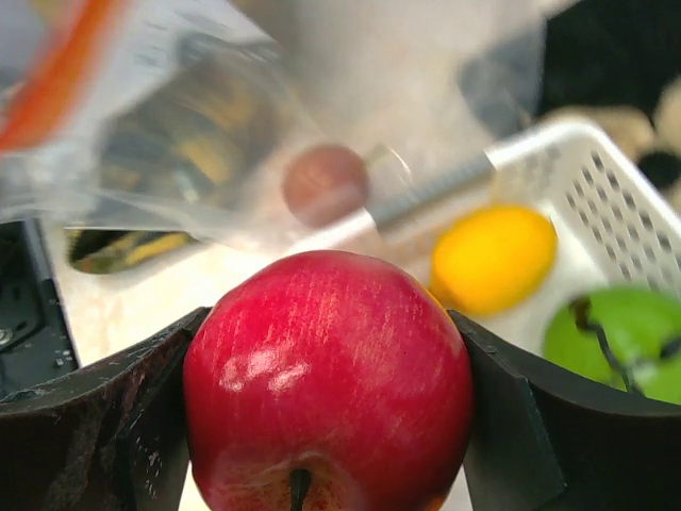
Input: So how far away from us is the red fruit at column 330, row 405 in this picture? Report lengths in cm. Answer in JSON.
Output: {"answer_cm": 8.3}
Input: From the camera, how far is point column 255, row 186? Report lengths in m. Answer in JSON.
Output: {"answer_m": 0.384}
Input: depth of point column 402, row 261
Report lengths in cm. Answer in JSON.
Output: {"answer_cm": 29.6}
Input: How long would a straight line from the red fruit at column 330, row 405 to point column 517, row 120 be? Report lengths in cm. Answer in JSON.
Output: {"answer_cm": 29.7}
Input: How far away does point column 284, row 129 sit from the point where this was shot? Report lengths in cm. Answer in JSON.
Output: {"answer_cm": 39.4}
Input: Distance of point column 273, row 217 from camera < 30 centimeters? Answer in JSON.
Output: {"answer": false}
